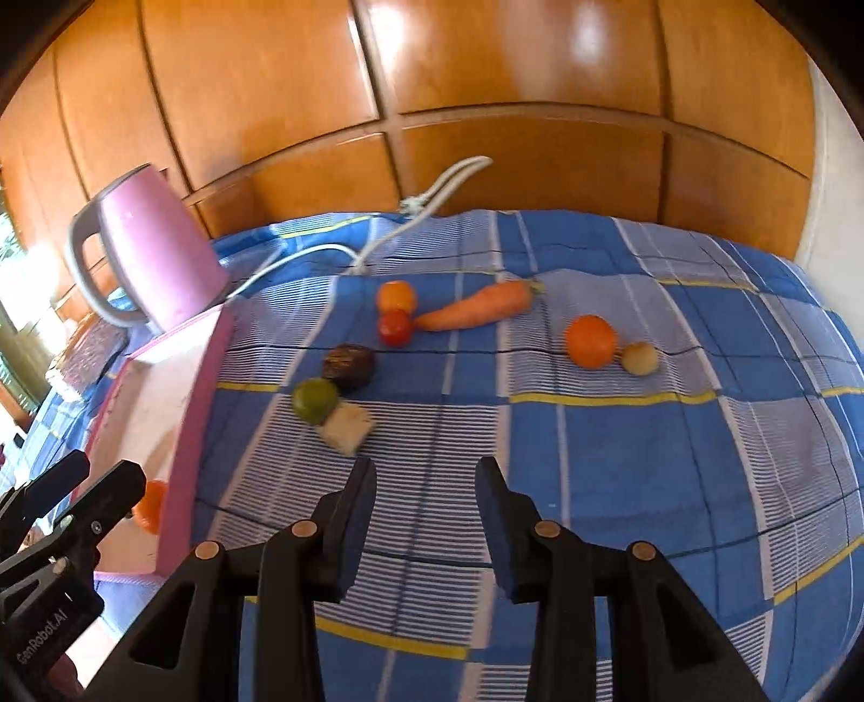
Let me know the depth of the small pale fruit located at (640,358).
Answer:
From the lens, the small pale fruit located at (640,358) is about 19.6 cm away.
Which one's further back, the carrot located at (474,311) or the pale cube located at (348,427)?
Answer:
When the carrot located at (474,311) and the pale cube located at (348,427) are compared by camera distance, the farther is the carrot.
Estimate the red tomato located at (395,326)'s real width, not how big it looks in the image.
Answer:
The red tomato located at (395,326) has a width of 2.9 cm.
Find the distance between the carrot located at (474,311) and the pale cube located at (348,427).
Answer:
Straight-line distance, the carrot located at (474,311) to the pale cube located at (348,427): 13.7 cm.
Range to the dark fruit located at (350,365)?
Answer:
The dark fruit located at (350,365) appears at a camera distance of 23.2 cm.
Distance, the dark fruit located at (350,365) to the small pale fruit located at (640,358)?
Answer:
Taking depth into account, the dark fruit located at (350,365) and the small pale fruit located at (640,358) are 20.6 cm apart.
